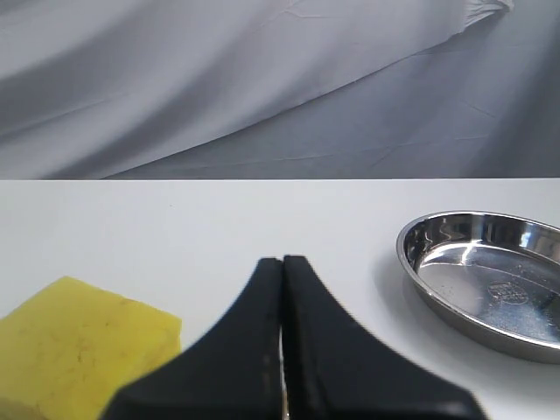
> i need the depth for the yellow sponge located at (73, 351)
Approx. 28.1 cm
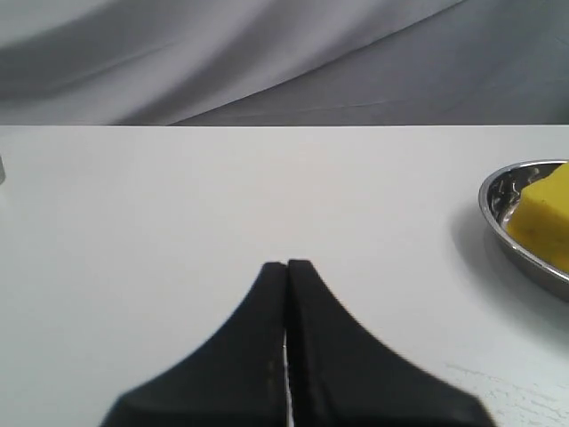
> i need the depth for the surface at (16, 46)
Approx. 102.0 cm
